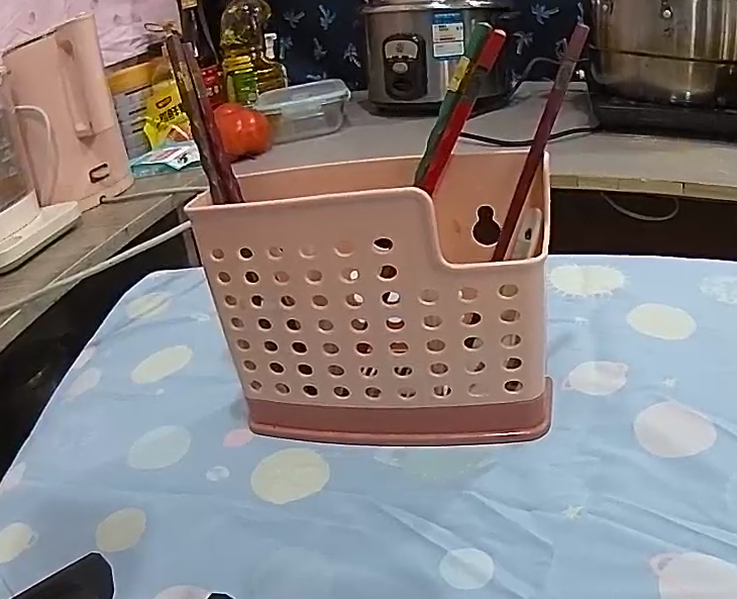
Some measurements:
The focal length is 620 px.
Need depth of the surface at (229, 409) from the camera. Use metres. 0.409
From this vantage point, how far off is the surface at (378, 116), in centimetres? 104.1
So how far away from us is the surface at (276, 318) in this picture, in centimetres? 33.8
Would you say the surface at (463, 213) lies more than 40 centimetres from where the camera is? No.
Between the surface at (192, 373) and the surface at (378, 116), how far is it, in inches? 27.4
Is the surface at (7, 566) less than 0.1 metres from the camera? No.
